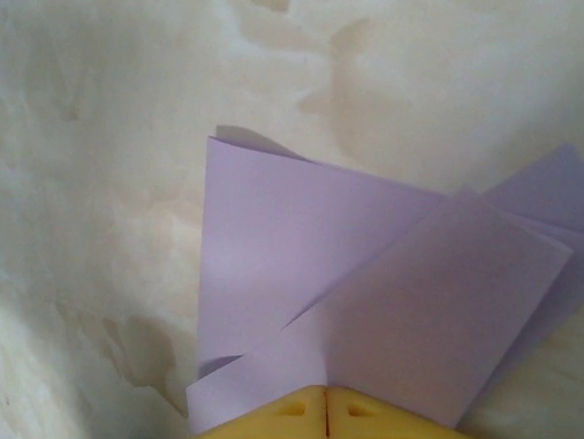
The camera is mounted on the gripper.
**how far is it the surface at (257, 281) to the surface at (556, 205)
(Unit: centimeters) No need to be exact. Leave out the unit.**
6

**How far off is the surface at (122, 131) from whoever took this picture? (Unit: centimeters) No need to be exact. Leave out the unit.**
13

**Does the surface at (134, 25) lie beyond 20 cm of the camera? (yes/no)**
No

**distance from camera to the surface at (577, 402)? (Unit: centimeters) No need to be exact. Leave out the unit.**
6

